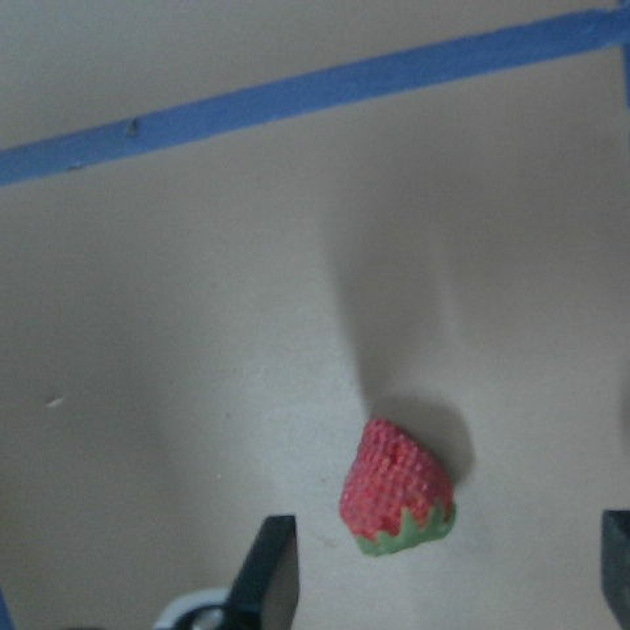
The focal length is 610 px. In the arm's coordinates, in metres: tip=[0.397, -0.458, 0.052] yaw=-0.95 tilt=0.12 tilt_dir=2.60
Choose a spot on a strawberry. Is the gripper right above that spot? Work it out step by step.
Strawberry: pixel (397, 499)
Going straight down, the gripper lands at: (453, 459)
Offset right in the picture ≈ -0.017 m
Offset up in the picture ≈ -0.007 m
Picture right, in the arm's axes = (cos(yaw), sin(yaw)) = (cos(-0.95), sin(-0.95)) = (0.582, -0.813)
Picture up, in the arm's axes = (-sin(yaw), cos(yaw)) = (0.813, 0.582)
Move = offset right · picture right + offset up · picture up = -0.017 · (0.582, -0.813) + (-0.007) · (0.813, 0.582) = (-0.016, 0.010) m
Target = tip + move = (0.397, -0.458) + (-0.016, 0.010) = (0.381, -0.448) m
Distance to move = √((-0.016)² + 0.010²) = 0.019 m
Lined up (within 0.02 m)? 0.019 < 0.02, so yes
